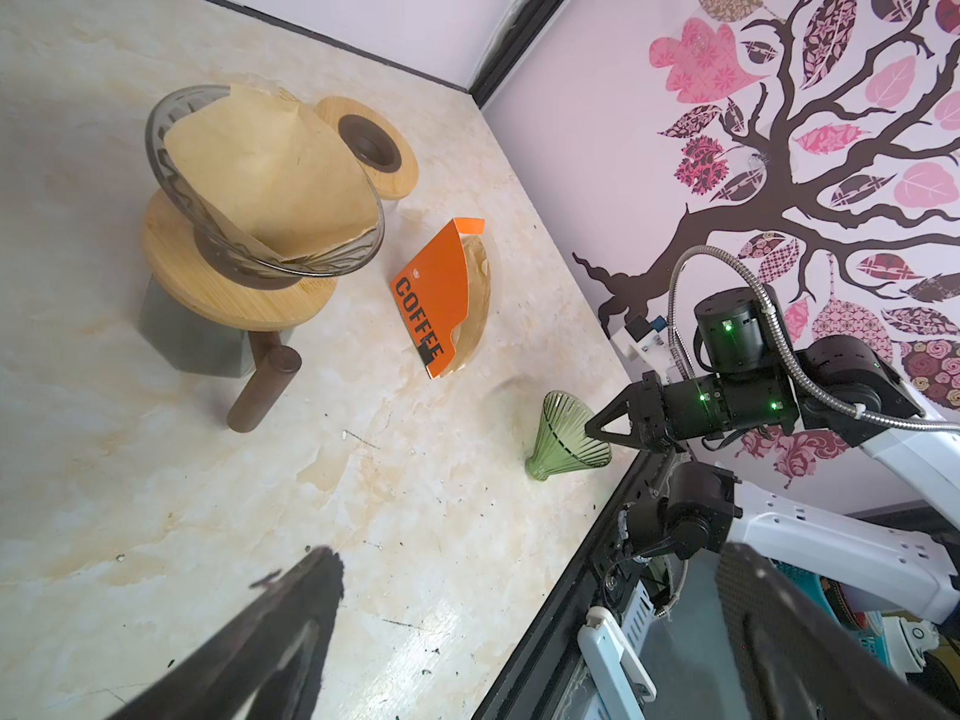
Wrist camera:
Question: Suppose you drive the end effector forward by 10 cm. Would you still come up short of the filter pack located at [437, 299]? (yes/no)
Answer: yes

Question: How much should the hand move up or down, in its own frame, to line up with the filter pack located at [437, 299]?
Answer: Move 5.9 cm down.

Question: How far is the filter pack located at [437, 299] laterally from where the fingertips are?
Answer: Should be 8.8 cm left.

